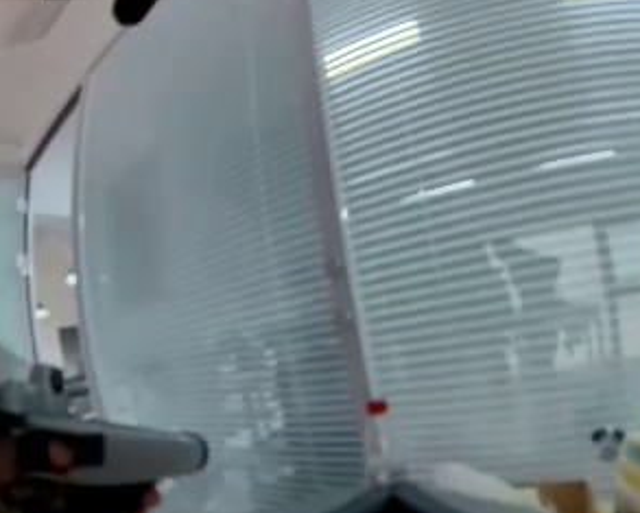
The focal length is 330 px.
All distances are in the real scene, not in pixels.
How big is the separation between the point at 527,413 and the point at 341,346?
344 mm

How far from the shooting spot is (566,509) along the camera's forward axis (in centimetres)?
28.4

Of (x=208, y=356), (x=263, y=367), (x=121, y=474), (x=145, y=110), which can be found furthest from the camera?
(x=145, y=110)

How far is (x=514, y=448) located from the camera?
1.330ft

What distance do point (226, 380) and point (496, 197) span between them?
685 millimetres

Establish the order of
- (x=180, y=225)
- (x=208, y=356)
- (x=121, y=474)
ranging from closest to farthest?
(x=121, y=474), (x=208, y=356), (x=180, y=225)

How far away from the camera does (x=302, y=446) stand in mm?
618

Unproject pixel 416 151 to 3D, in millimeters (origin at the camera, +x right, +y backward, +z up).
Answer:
(159, -557, 185)

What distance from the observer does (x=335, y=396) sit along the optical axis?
589 mm

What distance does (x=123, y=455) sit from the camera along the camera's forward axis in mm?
147

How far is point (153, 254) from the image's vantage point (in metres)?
0.93

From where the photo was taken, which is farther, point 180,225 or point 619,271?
point 180,225

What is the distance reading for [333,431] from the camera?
58.3 cm

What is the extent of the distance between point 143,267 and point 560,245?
102.5cm

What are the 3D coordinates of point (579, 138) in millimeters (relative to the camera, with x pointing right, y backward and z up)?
(386, -415, 204)

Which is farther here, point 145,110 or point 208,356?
point 145,110

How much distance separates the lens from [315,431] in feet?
1.98

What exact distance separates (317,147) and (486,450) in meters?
0.64

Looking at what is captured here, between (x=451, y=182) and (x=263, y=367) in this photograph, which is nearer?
(x=451, y=182)

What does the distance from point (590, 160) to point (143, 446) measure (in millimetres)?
616

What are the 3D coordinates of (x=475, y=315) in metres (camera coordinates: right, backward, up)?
(0.242, -0.473, -0.087)

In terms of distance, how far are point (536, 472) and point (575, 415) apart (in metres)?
0.12

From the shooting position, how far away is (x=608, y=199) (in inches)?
15.11
